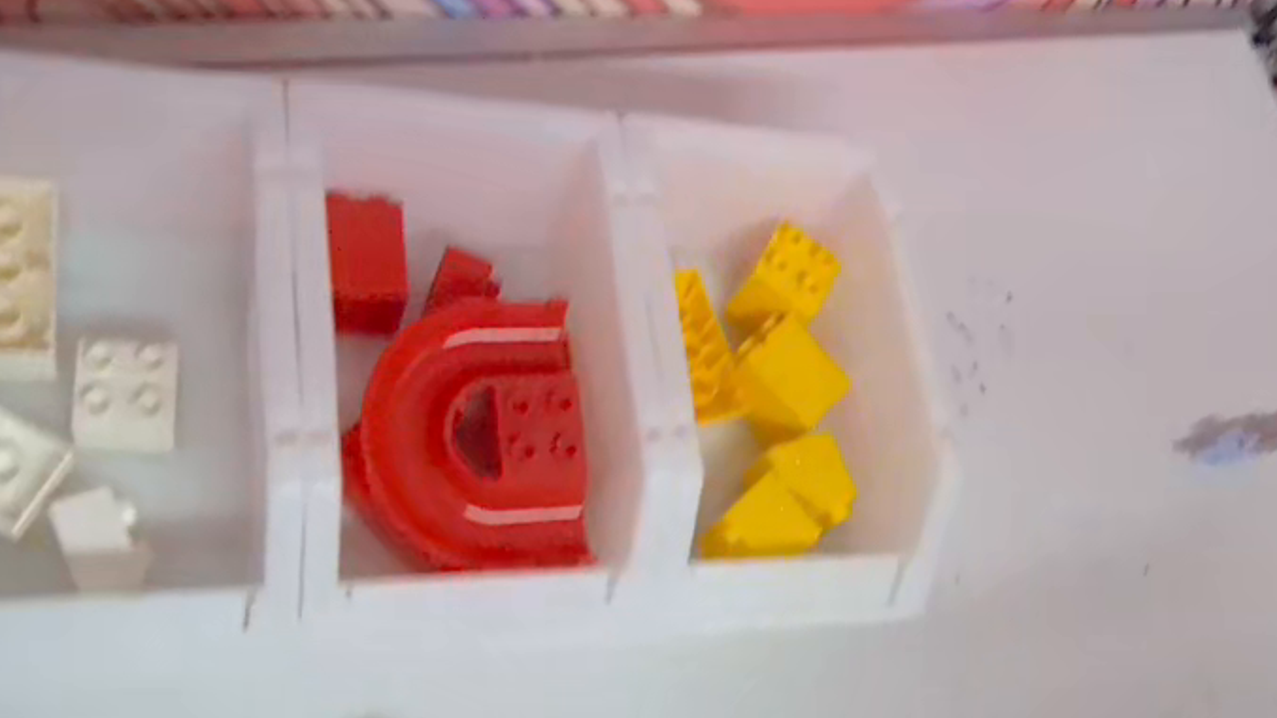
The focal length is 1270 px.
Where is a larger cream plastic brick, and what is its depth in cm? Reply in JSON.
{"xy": [0, 213], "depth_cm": 44.0}
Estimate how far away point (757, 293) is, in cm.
53.9
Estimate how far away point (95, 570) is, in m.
0.418
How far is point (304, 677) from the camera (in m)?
0.443
